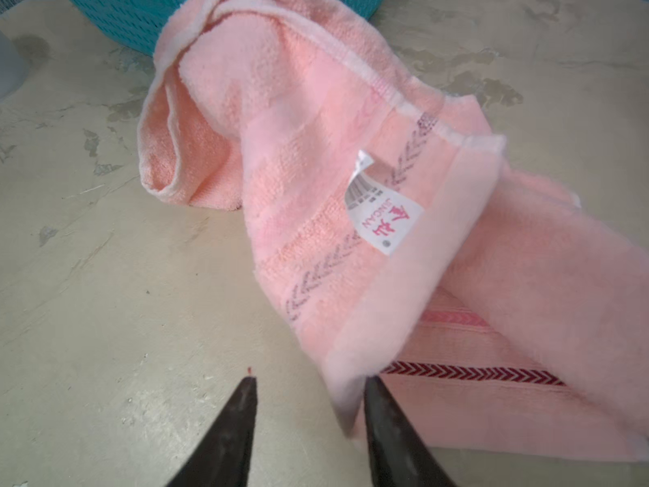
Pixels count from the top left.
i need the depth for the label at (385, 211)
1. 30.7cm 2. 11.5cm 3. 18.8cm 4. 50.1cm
2

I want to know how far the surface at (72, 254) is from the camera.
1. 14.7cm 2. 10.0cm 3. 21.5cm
3

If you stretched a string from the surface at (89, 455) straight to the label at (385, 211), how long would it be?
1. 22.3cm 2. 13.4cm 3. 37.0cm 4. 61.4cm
1

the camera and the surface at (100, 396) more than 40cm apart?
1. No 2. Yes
1

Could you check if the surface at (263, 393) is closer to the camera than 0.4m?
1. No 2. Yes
2

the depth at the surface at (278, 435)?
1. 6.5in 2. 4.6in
1

